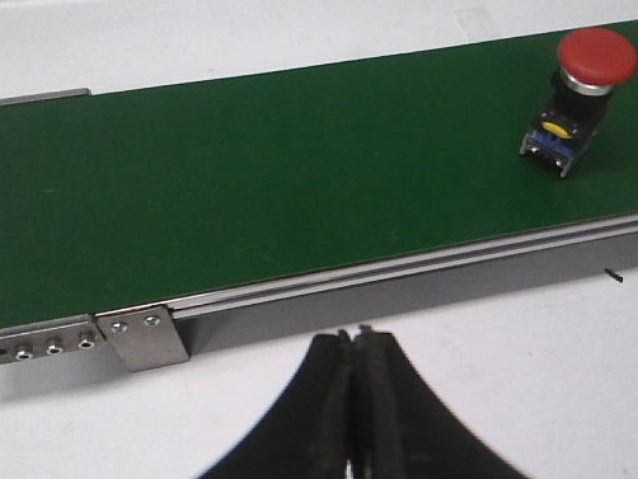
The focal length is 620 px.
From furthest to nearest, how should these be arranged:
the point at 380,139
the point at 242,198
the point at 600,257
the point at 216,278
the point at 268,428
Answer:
the point at 600,257 > the point at 380,139 > the point at 242,198 > the point at 216,278 > the point at 268,428

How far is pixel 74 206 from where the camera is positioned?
34.1 centimetres

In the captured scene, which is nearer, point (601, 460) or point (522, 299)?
point (601, 460)

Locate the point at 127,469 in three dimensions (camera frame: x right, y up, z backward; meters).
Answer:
(-0.099, -0.120, -0.334)

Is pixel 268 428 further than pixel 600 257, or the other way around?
pixel 600 257

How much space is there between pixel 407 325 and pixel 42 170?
0.740 ft

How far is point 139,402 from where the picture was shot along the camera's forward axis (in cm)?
35.4

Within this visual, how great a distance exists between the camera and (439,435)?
0.079m

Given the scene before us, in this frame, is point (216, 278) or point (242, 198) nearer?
point (216, 278)

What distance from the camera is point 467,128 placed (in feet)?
1.207

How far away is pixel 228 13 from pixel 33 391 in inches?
13.25

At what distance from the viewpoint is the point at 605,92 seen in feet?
0.988

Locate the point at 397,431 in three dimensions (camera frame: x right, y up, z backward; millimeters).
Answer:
(10, -24, -79)

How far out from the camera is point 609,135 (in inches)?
14.37

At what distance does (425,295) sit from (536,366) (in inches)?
3.04

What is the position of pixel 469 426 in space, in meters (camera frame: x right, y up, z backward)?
(0.083, -0.103, -0.342)

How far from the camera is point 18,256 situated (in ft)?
1.062

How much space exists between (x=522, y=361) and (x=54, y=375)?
0.268 metres

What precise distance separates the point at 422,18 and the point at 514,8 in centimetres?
8.3

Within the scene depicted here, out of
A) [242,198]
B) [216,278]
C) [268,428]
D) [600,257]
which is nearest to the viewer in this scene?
[268,428]

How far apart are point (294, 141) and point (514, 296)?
0.166 metres

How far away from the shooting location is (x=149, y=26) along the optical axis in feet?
1.716

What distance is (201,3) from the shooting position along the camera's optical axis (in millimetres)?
540
